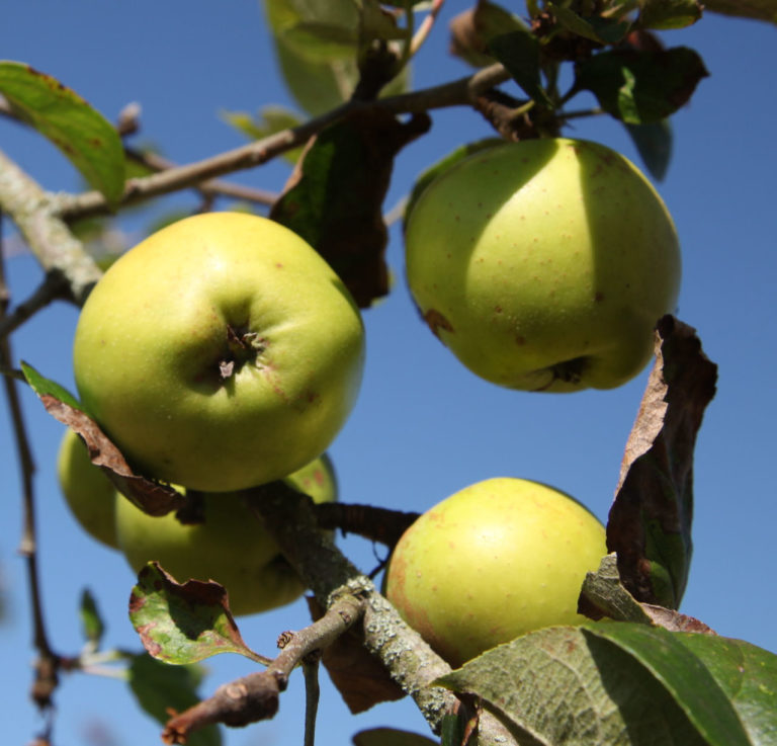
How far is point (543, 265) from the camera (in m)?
0.42
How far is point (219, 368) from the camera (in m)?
0.41
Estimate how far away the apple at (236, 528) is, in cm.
47.6
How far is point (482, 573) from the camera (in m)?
0.41
